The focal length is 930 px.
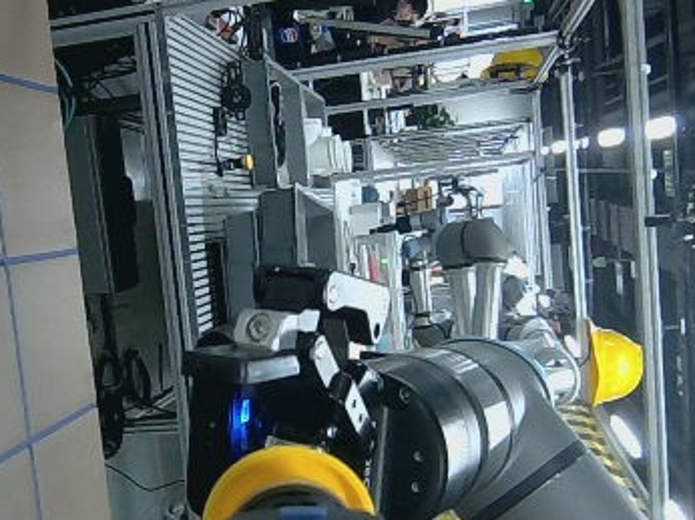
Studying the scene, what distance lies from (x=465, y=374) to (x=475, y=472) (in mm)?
41

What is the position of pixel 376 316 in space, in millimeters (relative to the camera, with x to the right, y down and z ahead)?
(10, 20, 329)

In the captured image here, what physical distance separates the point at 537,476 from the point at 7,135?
3.141 feet

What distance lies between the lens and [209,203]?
2183 millimetres

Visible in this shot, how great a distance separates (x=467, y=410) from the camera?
14.54 inches

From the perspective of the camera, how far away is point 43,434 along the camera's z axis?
3.968ft

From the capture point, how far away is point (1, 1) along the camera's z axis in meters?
1.222

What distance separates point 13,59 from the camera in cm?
123.8

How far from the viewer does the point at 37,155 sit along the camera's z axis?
4.220 feet

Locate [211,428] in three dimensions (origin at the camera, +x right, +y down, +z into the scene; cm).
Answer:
(-4.3, 5.4, 29.5)

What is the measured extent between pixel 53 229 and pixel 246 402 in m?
1.097

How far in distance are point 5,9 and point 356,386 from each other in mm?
1099

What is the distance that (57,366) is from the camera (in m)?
1.275

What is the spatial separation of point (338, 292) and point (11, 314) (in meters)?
0.954

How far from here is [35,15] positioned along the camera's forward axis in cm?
132.6

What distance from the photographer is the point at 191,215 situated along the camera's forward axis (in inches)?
79.86

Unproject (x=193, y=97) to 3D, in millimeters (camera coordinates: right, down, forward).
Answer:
(-350, -370, 2128)
